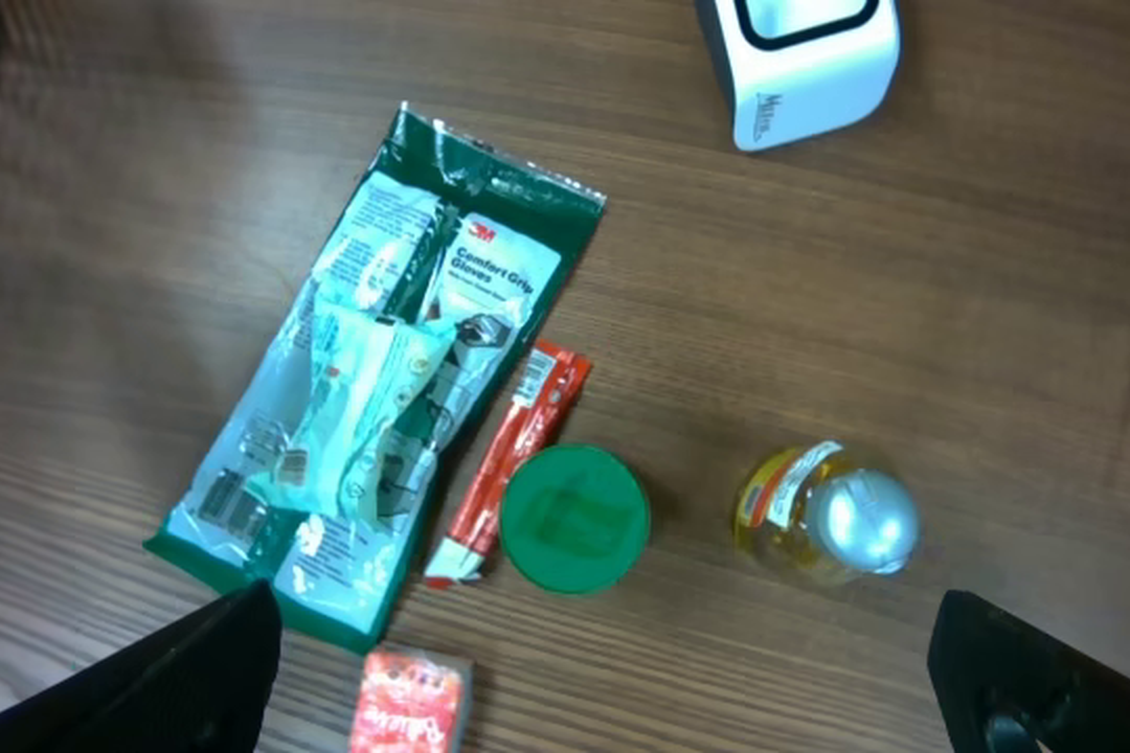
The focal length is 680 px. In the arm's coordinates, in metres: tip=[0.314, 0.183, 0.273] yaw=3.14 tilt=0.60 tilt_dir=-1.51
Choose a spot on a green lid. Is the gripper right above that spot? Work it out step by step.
Green lid: pixel (576, 503)
Going straight down, the gripper lands at: (626, 537)
Gap right in the picture ≈ -0.022 m
Gap up in the picture ≈ 0.014 m
Picture right, in the arm's axes = (cos(yaw), sin(yaw)) = (cos(3.14), sin(3.14)) = (-1.000, 0.002)
Picture up, in the arm's axes = (-sin(yaw), cos(yaw)) = (-0.002, -1.000)
Move = gap right × picture right + gap up × picture up = -0.022 × (-1.000, 0.002) + 0.014 × (-0.002, -1.000) = (0.022, -0.014) m
Target = tip + move = (0.314, 0.183) + (0.022, -0.014) = (0.336, 0.169) m
Distance to move = √(0.022² + (-0.014)²) = 0.026 m
Lined up (within 0.02 m)? 0.026 ≥ 0.02, so no
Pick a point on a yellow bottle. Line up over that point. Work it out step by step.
Yellow bottle: pixel (827, 513)
Going straight down, the gripper lands at: (626, 537)
Gap right in the picture ≈ 0.065 m
Gap up in the picture ≈ 0.012 m
Picture right, in the arm's axes = (cos(yaw), sin(yaw)) = (cos(3.14), sin(3.14)) = (-1.000, 0.002)
Picture up, in the arm's axes = (-sin(yaw), cos(yaw)) = (-0.002, -1.000)
Move = gap right × picture right + gap up × picture up = 0.065 × (-1.000, 0.002) + 0.012 × (-0.002, -1.000) = (-0.065, -0.012) m
Target = tip + move = (0.314, 0.183) + (-0.065, -0.012) = (0.249, 0.171) m
Distance to move = √((-0.065)² + (-0.012)²) = 0.066 m
Lined up before the move (within 0.02 m)? 0.066 ≥ 0.02, so no
